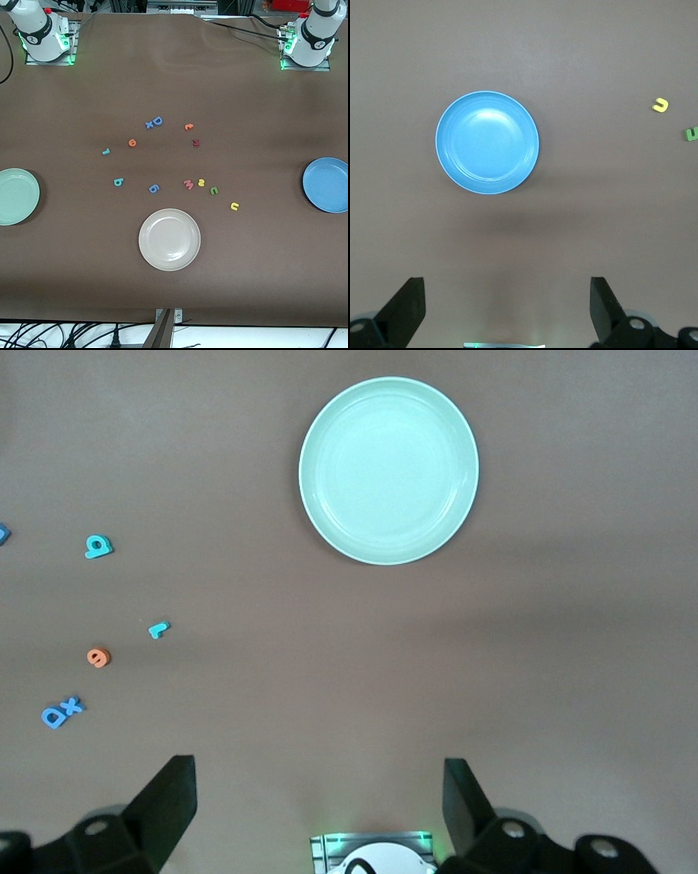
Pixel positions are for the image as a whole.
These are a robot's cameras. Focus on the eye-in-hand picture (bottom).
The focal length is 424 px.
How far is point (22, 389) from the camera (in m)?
0.460
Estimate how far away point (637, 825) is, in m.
0.663
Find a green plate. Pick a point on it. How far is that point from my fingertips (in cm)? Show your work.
Where the fingertips would meet: pixel (323, 767), depth ≈ 16.4 cm
Green plate: pixel (389, 471), depth ≈ 48.3 cm
Ahead = object depth − fingertip depth = 48.3 − 16.4 = 31.9 cm
Right of the fingertips ≈ 5.4 cm
Down from the fingertips ≈ -22.2 cm
Distance = √(ahead² + right² + down²) = √(31.9² + 5.4² + (-22.2)²) = 39.2 cm
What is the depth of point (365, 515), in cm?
49.9
